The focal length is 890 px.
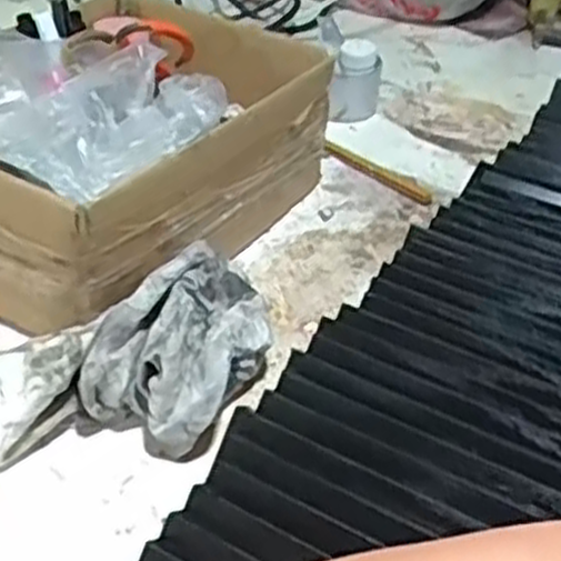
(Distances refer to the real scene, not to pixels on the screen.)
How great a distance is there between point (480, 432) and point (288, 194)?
0.33 meters

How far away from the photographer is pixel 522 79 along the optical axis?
1109 mm

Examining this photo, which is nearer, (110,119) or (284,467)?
(284,467)

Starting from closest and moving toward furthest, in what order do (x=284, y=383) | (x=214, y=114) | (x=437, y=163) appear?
1. (x=284, y=383)
2. (x=214, y=114)
3. (x=437, y=163)

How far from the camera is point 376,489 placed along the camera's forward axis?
485mm

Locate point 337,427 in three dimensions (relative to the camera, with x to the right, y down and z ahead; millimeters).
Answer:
(33, 85, 521)

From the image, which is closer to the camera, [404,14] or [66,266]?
[66,266]

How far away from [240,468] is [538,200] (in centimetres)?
38.8

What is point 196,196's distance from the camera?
0.64m

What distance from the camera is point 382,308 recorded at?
24.06 inches

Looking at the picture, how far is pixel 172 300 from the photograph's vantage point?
0.57 metres

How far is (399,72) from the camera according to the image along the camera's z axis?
3.638ft

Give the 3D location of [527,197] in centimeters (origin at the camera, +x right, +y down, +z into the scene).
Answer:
(21.1, -7.1, 75.4)

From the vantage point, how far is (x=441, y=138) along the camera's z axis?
969mm

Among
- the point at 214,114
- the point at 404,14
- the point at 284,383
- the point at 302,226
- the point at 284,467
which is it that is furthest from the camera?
the point at 404,14

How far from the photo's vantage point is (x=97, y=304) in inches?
23.16

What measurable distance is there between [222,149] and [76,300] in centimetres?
15.3

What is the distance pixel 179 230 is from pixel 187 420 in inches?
6.13

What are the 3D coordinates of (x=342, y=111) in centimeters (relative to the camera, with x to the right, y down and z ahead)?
(6.9, -18.7, 97.3)

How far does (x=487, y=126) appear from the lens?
3.262ft

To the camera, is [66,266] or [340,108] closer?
[66,266]

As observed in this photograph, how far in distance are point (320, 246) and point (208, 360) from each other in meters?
0.23

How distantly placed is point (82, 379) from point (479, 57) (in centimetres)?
80.4
